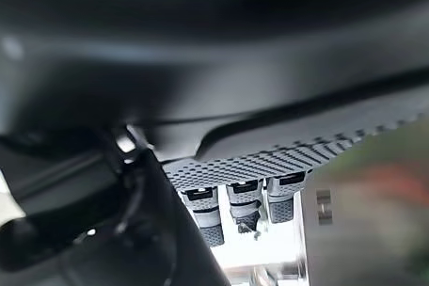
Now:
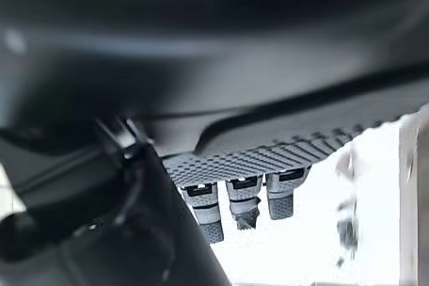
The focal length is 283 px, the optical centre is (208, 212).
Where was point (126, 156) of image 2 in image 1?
on the gripper
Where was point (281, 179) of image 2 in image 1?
on the gripper
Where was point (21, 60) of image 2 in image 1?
on the gripper
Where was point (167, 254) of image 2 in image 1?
on the gripper
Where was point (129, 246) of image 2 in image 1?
on the gripper
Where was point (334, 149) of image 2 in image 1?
on the gripper
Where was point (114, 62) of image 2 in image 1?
on the gripper
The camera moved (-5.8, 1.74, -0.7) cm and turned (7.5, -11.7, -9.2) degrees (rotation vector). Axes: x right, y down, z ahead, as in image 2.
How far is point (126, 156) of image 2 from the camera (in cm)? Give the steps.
In image 1: it moves with the camera, so can't triangulate
Depth by eye ≈ 6.2 cm
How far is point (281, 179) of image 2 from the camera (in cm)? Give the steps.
In image 1: it moves with the camera, so can't triangulate
Depth by eye ≈ 14.7 cm
